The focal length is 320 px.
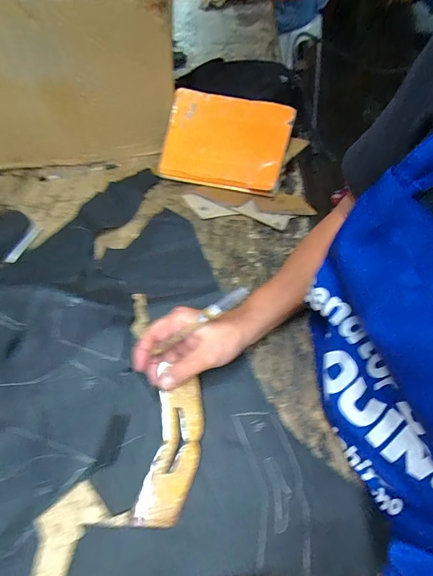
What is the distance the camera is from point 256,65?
0.606 metres

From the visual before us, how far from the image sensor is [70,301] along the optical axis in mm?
347

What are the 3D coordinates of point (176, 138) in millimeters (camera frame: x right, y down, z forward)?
(-65, -245, 514)

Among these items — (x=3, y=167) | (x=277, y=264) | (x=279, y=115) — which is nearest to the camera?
(x=277, y=264)

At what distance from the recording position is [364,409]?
0.277 metres

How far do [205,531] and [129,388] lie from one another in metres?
0.151

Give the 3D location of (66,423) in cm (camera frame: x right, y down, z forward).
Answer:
(-15.6, 14.0, 32.7)

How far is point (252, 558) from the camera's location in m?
0.259

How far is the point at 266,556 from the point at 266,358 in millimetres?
175

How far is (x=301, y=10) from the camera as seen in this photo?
50.69 inches

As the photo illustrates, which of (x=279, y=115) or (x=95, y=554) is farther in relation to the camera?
(x=279, y=115)

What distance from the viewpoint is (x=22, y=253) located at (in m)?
0.452

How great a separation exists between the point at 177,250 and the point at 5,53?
0.335 m

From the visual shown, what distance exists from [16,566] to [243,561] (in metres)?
0.190

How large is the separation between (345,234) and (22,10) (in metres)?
0.460

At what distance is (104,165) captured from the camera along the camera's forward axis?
56.7 centimetres

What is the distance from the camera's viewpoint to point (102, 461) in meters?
0.307

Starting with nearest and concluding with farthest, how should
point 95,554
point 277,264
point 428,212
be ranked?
point 428,212 < point 95,554 < point 277,264

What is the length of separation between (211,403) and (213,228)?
260 mm

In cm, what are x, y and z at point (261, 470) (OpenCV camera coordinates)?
(4.3, 17.3, 29.9)

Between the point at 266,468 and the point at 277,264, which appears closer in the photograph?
the point at 266,468

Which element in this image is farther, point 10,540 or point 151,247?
point 151,247

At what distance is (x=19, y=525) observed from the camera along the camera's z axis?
28.1 centimetres
